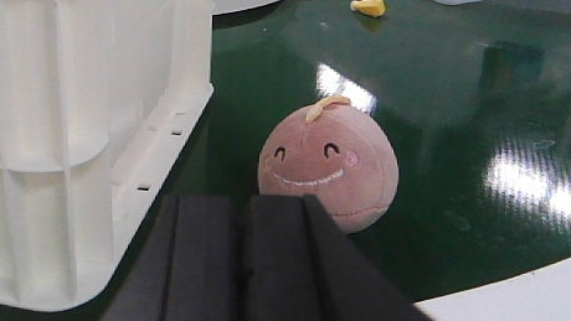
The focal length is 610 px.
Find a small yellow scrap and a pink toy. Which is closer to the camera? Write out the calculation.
Small yellow scrap: pixel (373, 5), depth ≈ 79.2 cm
Pink toy: pixel (329, 153), depth ≈ 33.9 cm
Compare the depths: 33.9 < 79.2
Closer to the camera: pink toy
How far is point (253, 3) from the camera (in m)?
0.774
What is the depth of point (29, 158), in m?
0.272
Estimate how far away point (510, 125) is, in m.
0.527
